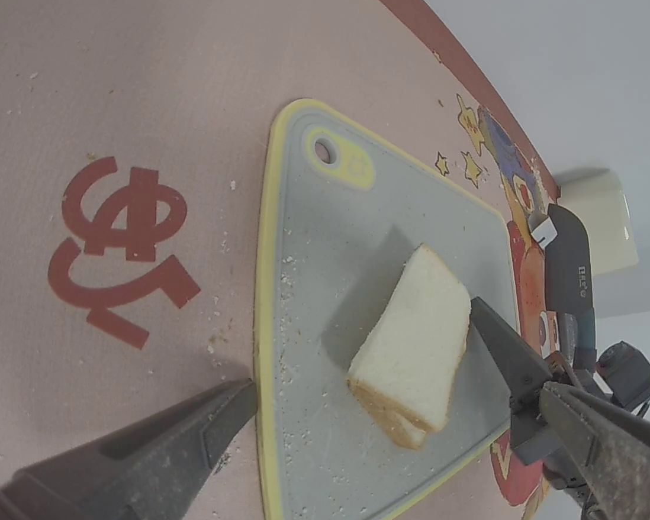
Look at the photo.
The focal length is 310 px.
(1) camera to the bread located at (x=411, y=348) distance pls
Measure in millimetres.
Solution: 124
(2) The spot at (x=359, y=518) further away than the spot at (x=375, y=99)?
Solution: nope
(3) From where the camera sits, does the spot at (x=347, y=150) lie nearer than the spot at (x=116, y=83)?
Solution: nope
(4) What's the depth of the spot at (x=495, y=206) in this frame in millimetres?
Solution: 276
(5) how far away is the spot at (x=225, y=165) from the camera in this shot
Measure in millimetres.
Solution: 110
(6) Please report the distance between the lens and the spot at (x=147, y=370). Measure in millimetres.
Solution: 84
